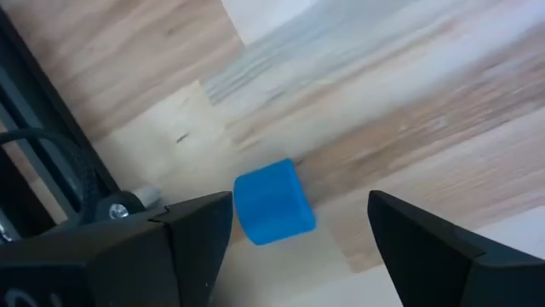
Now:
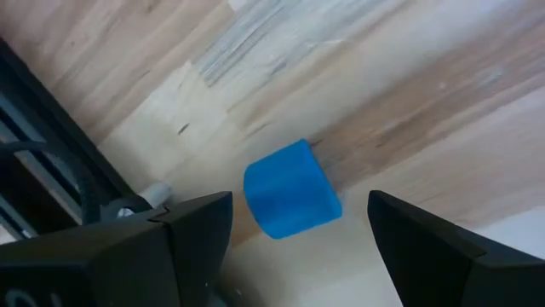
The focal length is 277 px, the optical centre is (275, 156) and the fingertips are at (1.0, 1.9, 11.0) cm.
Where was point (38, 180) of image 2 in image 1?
[22, 175]
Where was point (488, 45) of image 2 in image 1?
[439, 100]
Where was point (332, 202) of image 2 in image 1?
[308, 215]
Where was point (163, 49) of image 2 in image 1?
[177, 66]
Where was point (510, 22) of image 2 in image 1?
[456, 86]
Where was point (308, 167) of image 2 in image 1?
[291, 183]
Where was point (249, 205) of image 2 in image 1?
[238, 212]
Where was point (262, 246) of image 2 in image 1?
[244, 252]
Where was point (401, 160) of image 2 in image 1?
[367, 185]
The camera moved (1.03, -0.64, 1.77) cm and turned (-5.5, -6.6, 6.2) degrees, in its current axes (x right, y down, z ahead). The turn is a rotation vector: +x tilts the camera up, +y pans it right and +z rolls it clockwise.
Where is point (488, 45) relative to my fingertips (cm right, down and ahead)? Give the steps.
Same point in image 1: (439, 100)
Lens distortion: small
Corrected for the turn = (439, 100) rotated by (5.5, 6.6, -6.2) degrees = (482, 45)
Parallax in x = 482 − 488 = -6 px, too small to triangulate
Depth by eye ≈ 9.5 cm
Right of the camera ≈ 7.5 cm
Down from the camera ≈ -3.9 cm
Offset = (right, down, depth) − fingertips = (7.5, -3.9, 9.5) − (1.0, 1.9, 11.0) = (6.5, -5.8, -1.5) cm
Would the fingertips close on that exact spot? no
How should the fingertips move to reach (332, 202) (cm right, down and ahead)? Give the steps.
Same point in image 1: (308, 215)
Lens distortion: small
Corrected for the turn = (308, 215) rotated by (5.5, 6.6, -6.2) degrees = (345, 183)
Parallax in y = 183 − 202 = -19 px
Pixels from centre = 183 − 156 = 27 px
Depth = (focal length × move down − pixels from centre × move ahead) / parallax = (277 × (-0.64) − 27 × 1.77) / (-19) = (-177.28 − 47.79) / (-19) = -225.07 / (-19) = 11.8 cm
Right of the camera = (x − centre x) × depth / focal length = (332 − 275) × 11.8 / 277 = 2.4 cm
Down from the camera = (y − centre y) × depth / focal length = (202 − 156) × 11.8 / 277 = 2.0 cm
Offset = (right, down, depth) − fingertips = (2.4, 2.0, 11.8) − (1.0, 1.9, 11.0) = (1.4, 0.1, 0.8) cm
Would the fingertips close on that exact spot? maybe
